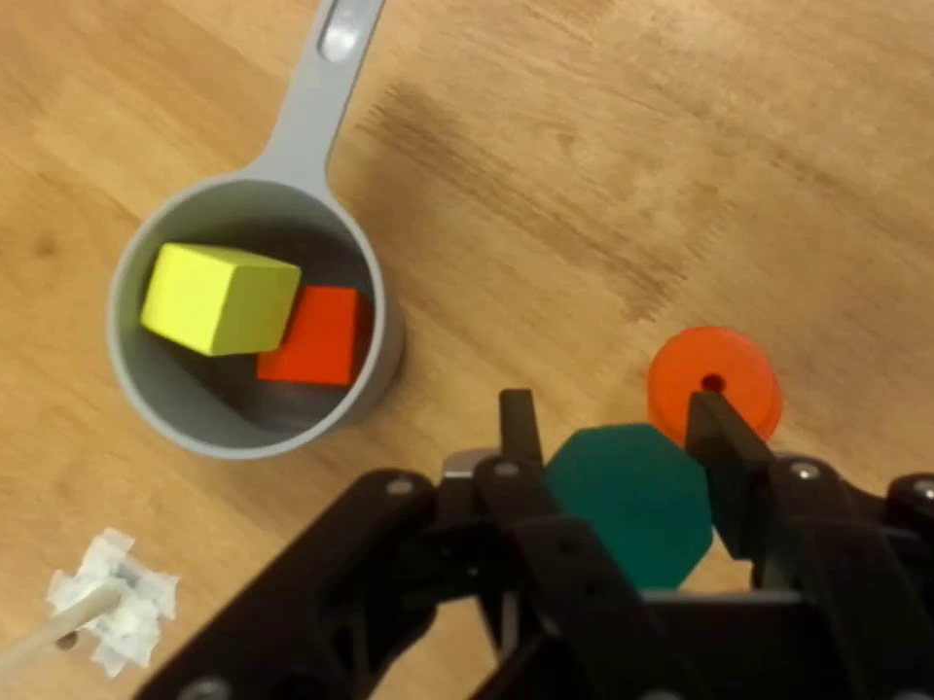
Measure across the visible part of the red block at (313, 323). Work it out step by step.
True span ≈ 3.3 cm
Edge pixels: (309, 384), (316, 286)
Span in the image = sqrt((316 - 309)^2 + (384 - 286)^2) = 98 px
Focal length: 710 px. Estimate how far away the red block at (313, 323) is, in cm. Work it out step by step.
Distance from the camera = focal length * true span / span in the image = 710 * 3.3 / 98 = 23.9 cm
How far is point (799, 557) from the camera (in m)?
0.098
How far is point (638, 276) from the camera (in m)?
0.261
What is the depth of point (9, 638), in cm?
27.5
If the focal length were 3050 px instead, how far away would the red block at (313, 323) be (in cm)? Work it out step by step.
Distance from the camera = focal length * true span / span in the image = 3050 * 3.3 / 98 = 102.7 cm
